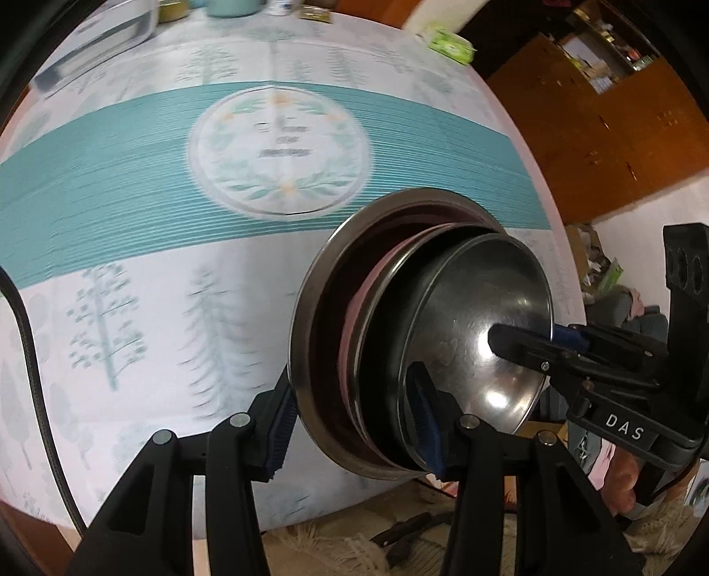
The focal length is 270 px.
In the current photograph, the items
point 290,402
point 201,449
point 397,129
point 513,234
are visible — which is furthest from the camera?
point 513,234

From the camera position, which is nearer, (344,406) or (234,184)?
(344,406)

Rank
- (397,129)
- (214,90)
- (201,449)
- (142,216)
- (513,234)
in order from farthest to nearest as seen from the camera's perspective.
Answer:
(513,234) → (397,129) → (214,90) → (142,216) → (201,449)

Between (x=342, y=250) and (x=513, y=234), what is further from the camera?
(x=513, y=234)

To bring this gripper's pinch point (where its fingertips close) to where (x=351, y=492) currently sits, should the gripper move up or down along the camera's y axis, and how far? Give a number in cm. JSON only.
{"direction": "down", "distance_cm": 14.0}

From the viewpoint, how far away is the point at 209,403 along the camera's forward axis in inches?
7.07

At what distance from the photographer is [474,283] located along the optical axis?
5.07 inches

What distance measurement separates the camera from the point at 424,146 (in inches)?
12.84

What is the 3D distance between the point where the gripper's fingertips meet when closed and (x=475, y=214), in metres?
0.106

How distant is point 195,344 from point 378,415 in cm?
16.0

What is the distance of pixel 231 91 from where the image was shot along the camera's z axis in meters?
0.234

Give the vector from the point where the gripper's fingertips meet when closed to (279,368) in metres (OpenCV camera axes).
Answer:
(-0.058, 0.019, 0.076)

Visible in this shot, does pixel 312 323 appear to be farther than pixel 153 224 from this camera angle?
No

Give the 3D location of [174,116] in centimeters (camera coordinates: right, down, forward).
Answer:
(-19.9, -20.5, 20.3)

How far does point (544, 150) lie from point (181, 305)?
2.081 m

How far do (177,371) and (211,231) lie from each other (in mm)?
119

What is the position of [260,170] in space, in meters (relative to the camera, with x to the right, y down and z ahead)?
(-0.089, -0.126, 0.231)

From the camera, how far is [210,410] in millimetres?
179

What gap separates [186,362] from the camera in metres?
0.179

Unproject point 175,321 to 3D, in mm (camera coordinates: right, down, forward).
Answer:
(-140, 16, 181)

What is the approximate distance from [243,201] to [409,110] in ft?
0.969

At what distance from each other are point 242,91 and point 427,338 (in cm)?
34.2

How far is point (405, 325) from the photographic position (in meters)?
0.091

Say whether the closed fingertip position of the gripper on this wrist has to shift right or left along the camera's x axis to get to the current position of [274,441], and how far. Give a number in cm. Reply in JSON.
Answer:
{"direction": "left", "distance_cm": 2.3}

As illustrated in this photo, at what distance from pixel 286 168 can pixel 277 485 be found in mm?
291

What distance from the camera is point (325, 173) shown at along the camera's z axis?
25.7 centimetres

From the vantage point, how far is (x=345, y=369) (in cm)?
9.2
